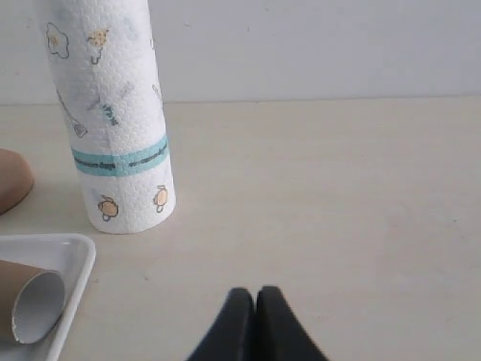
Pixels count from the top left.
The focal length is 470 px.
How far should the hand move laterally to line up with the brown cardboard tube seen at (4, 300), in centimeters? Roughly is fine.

left by 16

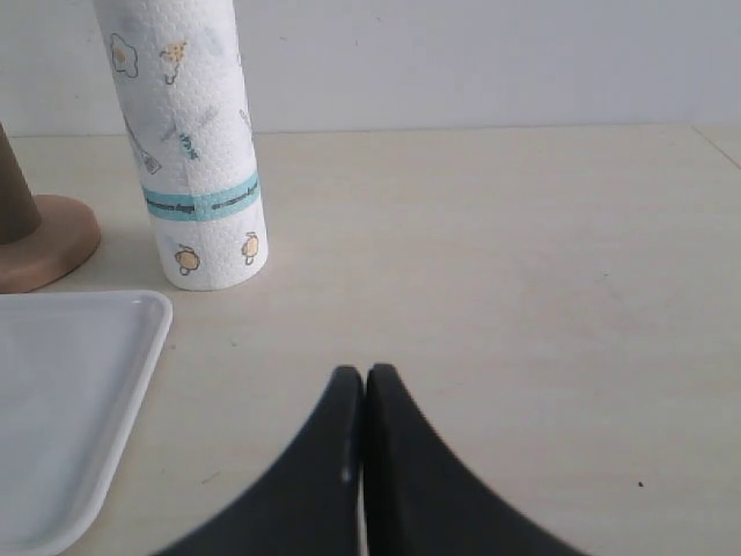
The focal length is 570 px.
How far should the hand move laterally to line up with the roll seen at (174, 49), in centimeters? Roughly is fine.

left by 11

